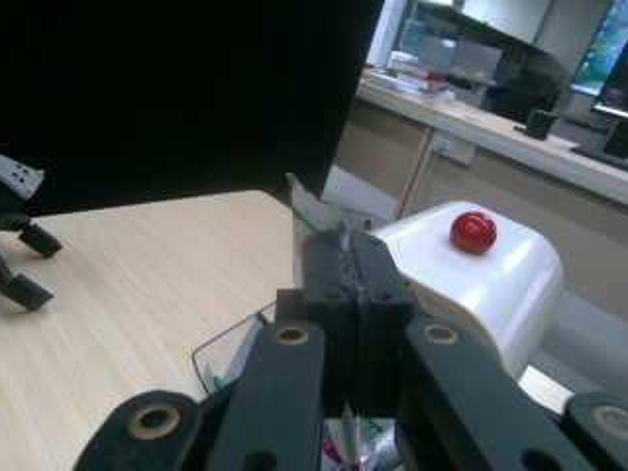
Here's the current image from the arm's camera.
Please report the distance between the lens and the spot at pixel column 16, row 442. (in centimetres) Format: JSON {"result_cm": 29.1}
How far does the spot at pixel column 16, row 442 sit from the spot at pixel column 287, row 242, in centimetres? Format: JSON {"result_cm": 41.2}
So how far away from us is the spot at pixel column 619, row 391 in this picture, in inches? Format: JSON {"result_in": 62.8}
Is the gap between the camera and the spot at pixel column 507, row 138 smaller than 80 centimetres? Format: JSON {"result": false}
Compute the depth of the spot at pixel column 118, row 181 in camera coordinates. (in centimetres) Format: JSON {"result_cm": 109.3}
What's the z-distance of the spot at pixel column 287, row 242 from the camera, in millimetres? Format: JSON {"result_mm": 642}
